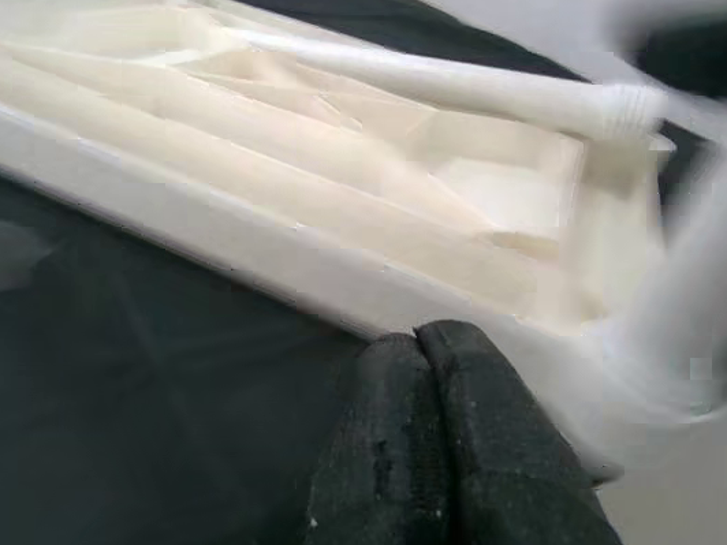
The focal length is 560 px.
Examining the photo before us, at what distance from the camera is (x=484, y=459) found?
60mm

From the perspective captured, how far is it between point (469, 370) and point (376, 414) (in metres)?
0.015

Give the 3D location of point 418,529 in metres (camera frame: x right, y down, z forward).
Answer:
(0.006, 0.026, 0.056)

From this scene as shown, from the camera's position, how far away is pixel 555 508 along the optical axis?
0.182ft

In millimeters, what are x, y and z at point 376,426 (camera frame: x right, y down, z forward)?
(2, 18, 64)

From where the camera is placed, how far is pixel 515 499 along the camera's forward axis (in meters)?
0.056

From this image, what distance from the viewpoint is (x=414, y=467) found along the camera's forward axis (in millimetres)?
60

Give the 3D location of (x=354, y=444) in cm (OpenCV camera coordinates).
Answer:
(-0.1, 2.0, 6.3)

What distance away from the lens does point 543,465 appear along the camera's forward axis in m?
0.060

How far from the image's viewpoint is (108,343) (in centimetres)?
19.3

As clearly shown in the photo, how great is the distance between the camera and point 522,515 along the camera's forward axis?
0.055 metres

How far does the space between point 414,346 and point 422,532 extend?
0.110 feet

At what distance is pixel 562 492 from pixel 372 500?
0.020 metres

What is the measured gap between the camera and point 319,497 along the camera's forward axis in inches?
2.42

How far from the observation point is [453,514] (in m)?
0.059
